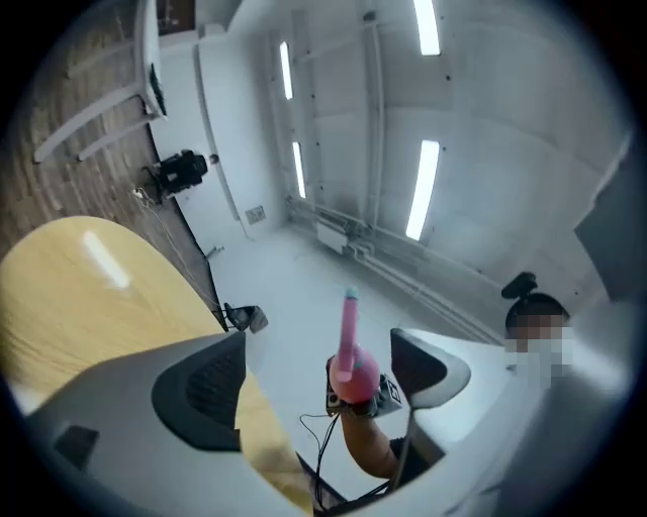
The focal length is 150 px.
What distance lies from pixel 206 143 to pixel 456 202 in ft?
23.823

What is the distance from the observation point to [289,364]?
8.663 feet

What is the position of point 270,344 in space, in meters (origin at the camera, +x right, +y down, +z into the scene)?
(-1.135, 1.877, 2.948)

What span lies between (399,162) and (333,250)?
3.358 meters

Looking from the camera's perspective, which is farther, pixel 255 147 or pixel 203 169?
pixel 255 147

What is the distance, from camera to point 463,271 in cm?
290.8

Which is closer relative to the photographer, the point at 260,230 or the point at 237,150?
the point at 237,150

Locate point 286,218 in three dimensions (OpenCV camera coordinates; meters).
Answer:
(-1.719, -1.875, 6.976)

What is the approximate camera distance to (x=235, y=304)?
12.351ft

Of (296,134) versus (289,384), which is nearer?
(289,384)

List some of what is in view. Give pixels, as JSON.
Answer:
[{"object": "bottle", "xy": [350, 356]}]

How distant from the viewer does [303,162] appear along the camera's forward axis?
4633mm

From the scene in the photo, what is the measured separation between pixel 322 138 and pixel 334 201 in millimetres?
2075

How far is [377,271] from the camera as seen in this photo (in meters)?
3.781

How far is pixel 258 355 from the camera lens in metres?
2.748

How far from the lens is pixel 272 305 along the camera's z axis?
12.280 feet

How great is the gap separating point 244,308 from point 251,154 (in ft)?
17.503

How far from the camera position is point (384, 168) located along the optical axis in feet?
10.888
